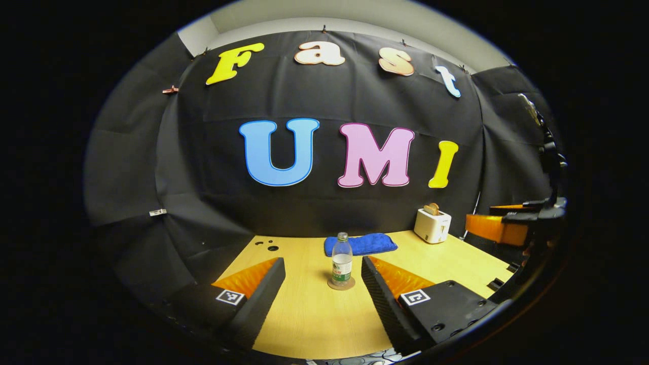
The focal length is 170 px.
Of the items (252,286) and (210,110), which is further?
(210,110)

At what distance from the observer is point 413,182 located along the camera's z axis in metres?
0.743

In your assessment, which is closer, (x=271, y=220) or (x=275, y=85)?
(x=275, y=85)

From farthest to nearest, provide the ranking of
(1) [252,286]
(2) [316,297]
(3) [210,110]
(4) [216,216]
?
1. (4) [216,216]
2. (3) [210,110]
3. (2) [316,297]
4. (1) [252,286]

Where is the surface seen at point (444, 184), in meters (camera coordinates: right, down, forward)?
(0.682, -0.011, 0.738)

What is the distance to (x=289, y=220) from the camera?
75.7 cm

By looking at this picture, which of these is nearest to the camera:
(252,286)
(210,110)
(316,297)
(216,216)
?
(252,286)

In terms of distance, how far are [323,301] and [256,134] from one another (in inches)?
29.50

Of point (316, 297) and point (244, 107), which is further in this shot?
point (244, 107)

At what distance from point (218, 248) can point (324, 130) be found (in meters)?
0.861

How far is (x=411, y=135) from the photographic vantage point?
0.667 metres

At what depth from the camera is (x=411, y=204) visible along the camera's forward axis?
30.73 inches

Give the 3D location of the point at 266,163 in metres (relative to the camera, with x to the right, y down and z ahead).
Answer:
(-0.243, -0.107, 0.646)

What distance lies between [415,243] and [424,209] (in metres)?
0.229

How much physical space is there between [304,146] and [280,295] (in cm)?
64.6

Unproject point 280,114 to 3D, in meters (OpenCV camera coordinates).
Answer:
(-0.186, -0.340, 0.606)

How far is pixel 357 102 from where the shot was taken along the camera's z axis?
61.7 centimetres

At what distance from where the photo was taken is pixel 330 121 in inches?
25.10

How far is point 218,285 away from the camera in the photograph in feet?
0.271

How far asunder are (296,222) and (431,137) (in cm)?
85.6

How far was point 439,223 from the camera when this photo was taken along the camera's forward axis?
641 mm

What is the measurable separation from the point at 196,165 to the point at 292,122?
20.95 inches

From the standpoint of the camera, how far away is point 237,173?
652 mm
